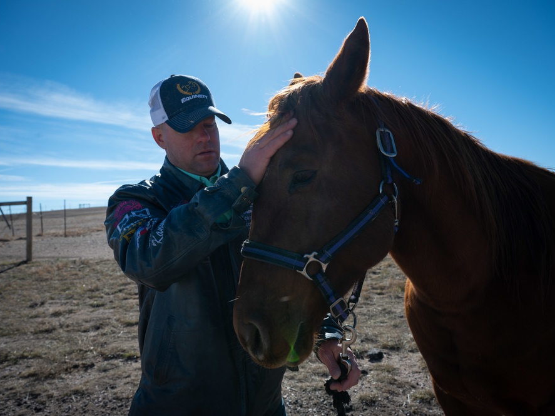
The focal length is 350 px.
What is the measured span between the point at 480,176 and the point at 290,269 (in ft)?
4.02

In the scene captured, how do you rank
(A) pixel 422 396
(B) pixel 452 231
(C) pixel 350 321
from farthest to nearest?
(C) pixel 350 321 > (A) pixel 422 396 > (B) pixel 452 231

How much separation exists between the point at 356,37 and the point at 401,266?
1.27 metres

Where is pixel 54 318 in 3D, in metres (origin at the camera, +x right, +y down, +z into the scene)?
(-4.46, 2.21, 6.99)

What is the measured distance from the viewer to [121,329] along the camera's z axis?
6201 millimetres

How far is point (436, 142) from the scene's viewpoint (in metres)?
1.86

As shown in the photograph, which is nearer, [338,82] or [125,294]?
[338,82]

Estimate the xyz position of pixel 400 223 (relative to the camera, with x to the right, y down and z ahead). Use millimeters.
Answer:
(654, 80, 1829)

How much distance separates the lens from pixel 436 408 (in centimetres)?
365

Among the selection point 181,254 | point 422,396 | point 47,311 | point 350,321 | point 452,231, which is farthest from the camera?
point 47,311

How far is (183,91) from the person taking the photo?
2099mm

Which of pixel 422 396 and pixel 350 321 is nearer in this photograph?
pixel 422 396

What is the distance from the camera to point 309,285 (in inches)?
60.3

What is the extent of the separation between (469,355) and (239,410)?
1.35 metres

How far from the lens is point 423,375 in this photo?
168 inches

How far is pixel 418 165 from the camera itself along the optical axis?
5.85 feet

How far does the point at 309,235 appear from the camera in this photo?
155cm

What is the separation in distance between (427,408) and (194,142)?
3.64 metres

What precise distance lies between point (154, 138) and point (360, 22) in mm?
1455

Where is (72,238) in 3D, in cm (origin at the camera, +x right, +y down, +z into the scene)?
(-1233, 180, 2100)

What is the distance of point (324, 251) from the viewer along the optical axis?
1527 mm

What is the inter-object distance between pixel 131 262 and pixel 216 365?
769mm

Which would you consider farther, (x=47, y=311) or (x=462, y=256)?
(x=47, y=311)
